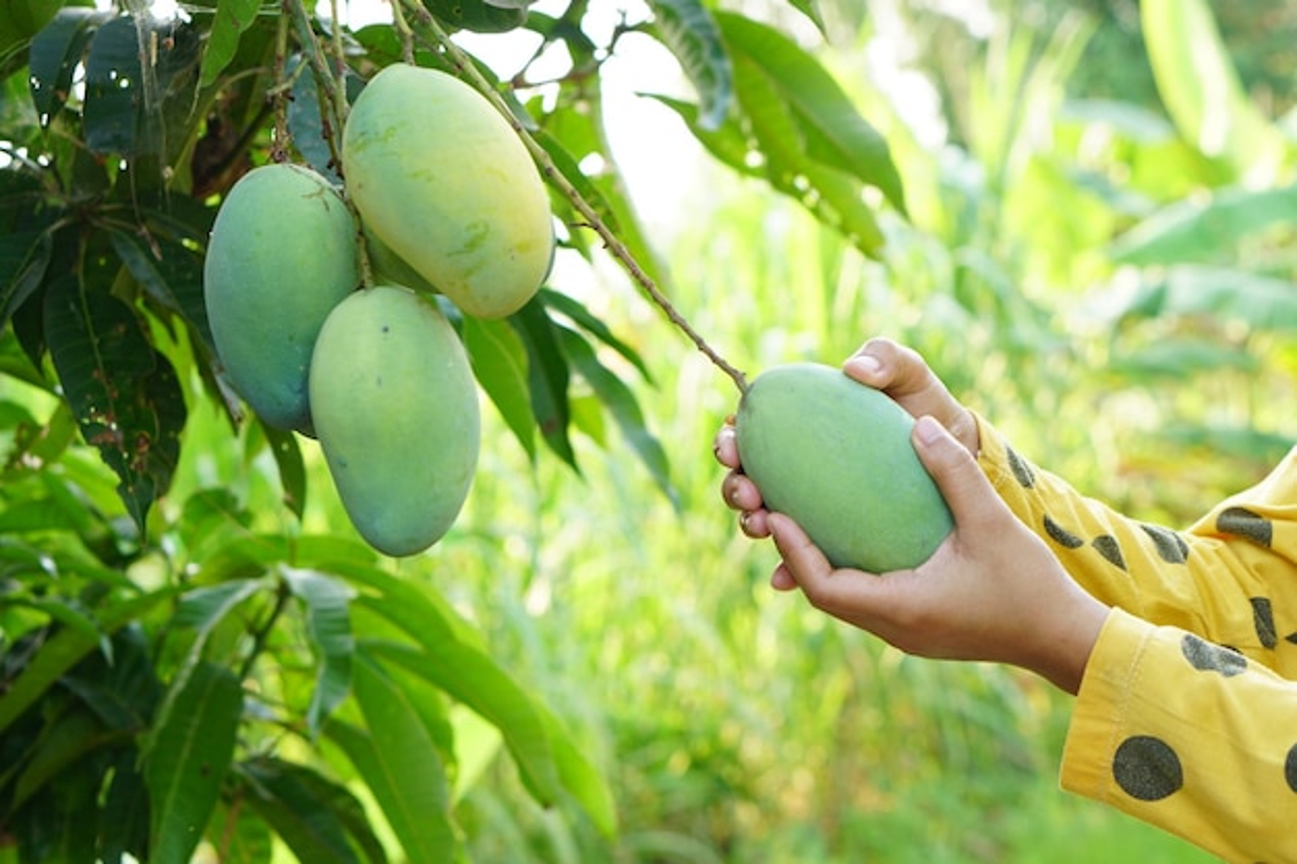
- line length the point at (713, 63) to the mango leaf located at (117, 388): 34 cm
- line length the point at (1121, 674) to the point at (96, 280): 56 cm
- depth of the mango leaf located at (117, 388): 121 cm
- camera depth of the point at (713, 63): 122 cm
- the point at (771, 442) z-depth: 111 cm
- the point at (1121, 674) depth: 123 cm
